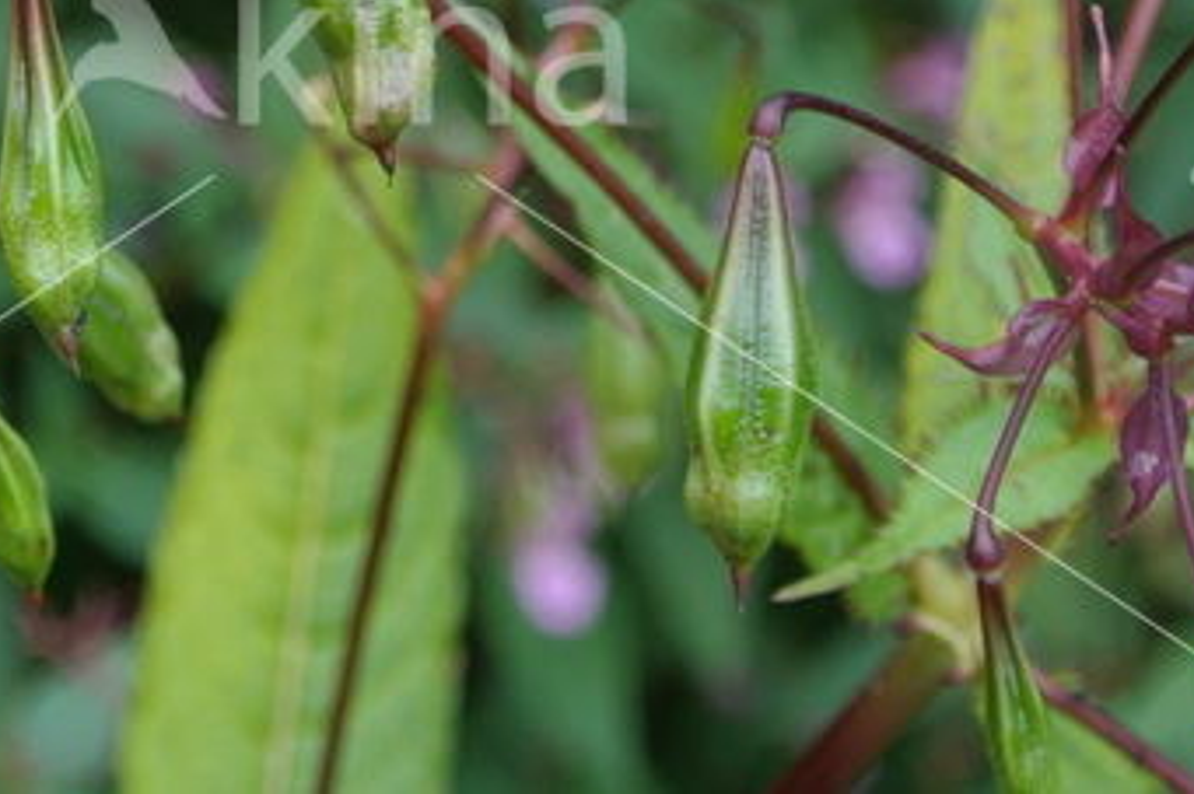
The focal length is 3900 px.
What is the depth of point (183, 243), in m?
0.488
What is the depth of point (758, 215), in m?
0.220
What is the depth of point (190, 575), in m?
0.294
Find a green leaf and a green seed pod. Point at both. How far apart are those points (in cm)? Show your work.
Green leaf: pixel (999, 152), depth ≈ 27.5 cm
Green seed pod: pixel (751, 376), depth ≈ 22.0 cm
Gap across the image ≈ 2.6 cm
Depth gap = 27.5 - 22.0 = 5.5 cm
Total distance = sqrt(gap across the image^2 + depth gap^2) = sqrt(2.6^2 + 5.5^2) = 6.1 cm
